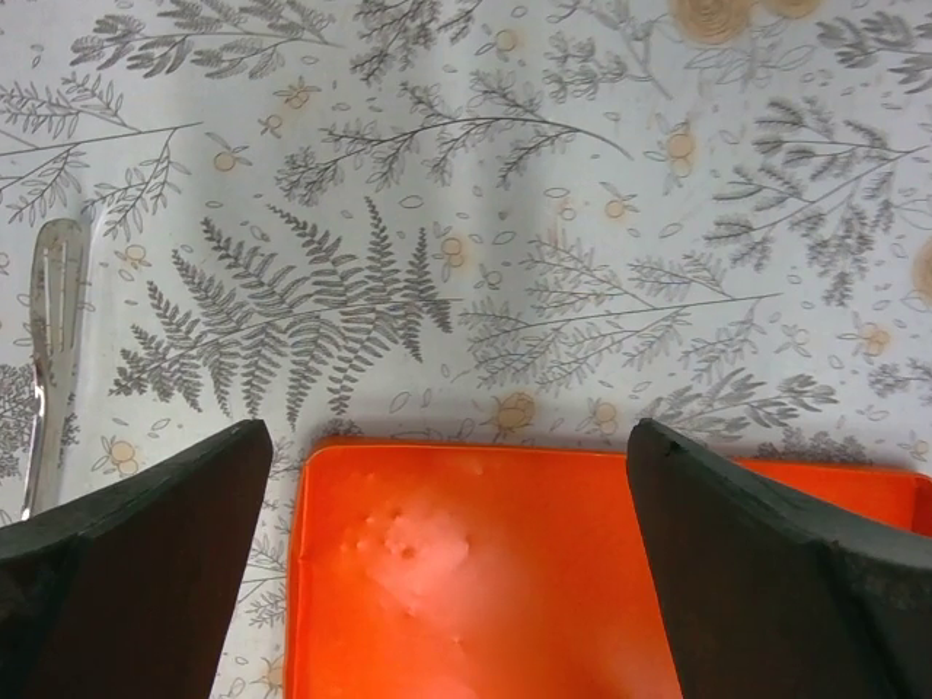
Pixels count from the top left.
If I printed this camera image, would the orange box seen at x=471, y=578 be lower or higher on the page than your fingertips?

lower

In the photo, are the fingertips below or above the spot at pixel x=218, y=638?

above

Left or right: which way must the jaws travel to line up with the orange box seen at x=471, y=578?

right

